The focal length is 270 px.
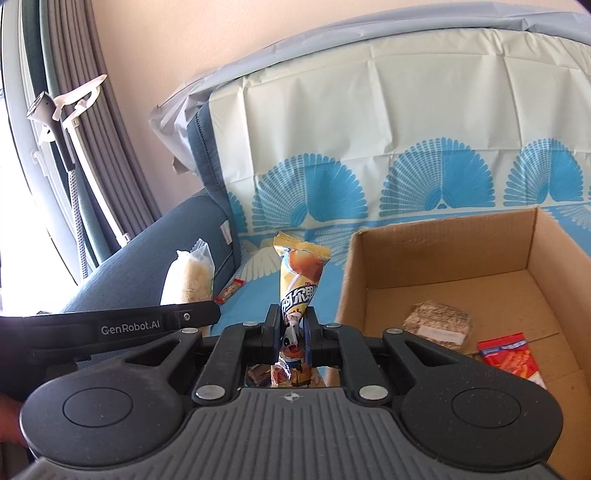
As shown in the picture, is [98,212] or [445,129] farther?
[98,212]

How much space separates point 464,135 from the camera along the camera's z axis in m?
0.47

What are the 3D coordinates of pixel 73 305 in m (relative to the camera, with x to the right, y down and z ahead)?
(-0.341, 0.091, 0.325)

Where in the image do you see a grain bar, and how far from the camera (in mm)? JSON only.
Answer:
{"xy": [437, 321], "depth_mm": 278}

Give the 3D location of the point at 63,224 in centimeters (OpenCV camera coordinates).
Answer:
(-92.7, -9.4, 84.0)

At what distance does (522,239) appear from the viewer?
29.3 cm

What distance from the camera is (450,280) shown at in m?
0.36

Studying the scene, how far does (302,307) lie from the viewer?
12.2 centimetres

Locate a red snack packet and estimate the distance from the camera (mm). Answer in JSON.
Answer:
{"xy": [511, 354], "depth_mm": 215}

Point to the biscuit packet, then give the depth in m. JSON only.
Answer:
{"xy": [190, 277], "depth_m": 0.210}

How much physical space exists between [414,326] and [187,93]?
0.77 m

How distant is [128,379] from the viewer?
0.181 feet

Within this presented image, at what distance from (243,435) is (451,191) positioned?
612mm

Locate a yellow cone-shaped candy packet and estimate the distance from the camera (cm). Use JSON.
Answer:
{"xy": [301, 271], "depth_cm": 13.0}

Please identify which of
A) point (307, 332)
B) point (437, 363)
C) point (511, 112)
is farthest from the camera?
point (511, 112)

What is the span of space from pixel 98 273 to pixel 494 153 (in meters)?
0.82

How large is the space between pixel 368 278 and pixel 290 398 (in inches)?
14.13

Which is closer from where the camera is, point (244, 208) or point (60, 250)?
point (244, 208)

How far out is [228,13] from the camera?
59.9 cm

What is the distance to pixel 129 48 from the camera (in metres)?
0.70

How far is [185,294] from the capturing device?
20.1 centimetres
